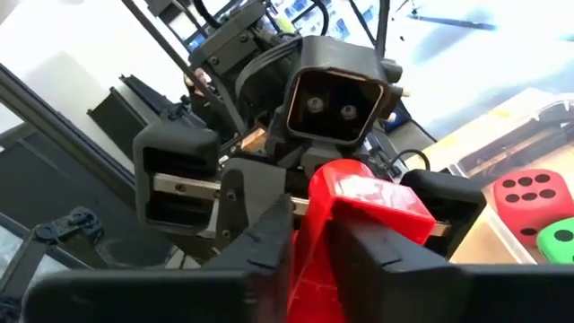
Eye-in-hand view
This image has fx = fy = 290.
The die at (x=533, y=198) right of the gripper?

yes

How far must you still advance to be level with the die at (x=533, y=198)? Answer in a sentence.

Projected onto the approach axis, the distance from the fingertips to the die at (x=533, y=198) comes to 247 mm.

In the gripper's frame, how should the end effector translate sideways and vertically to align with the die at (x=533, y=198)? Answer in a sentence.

The alignment correction needed for the die at (x=533, y=198) in the end effector's frame is 321 mm to the right and 129 mm down.

